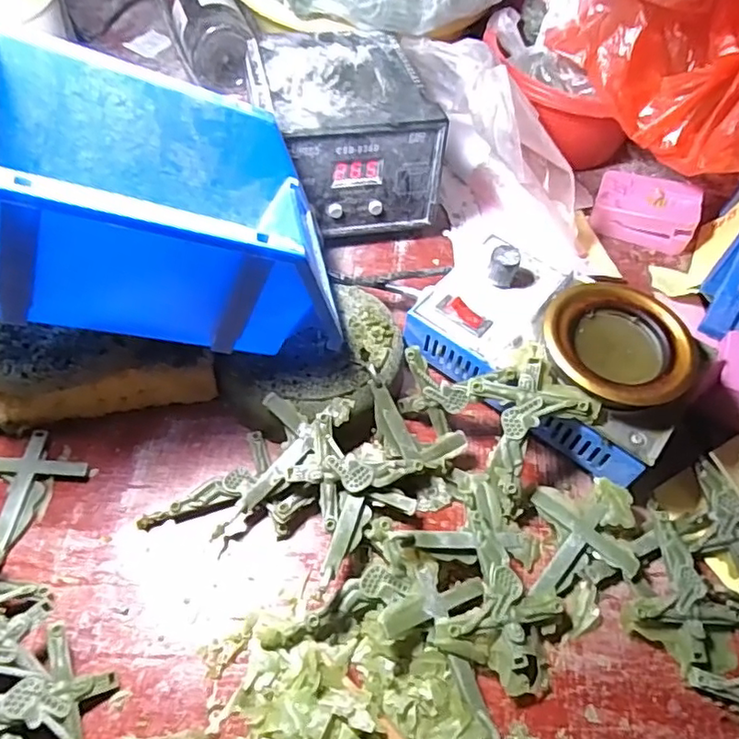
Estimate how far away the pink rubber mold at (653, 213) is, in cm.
44.4
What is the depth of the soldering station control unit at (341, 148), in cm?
41.9
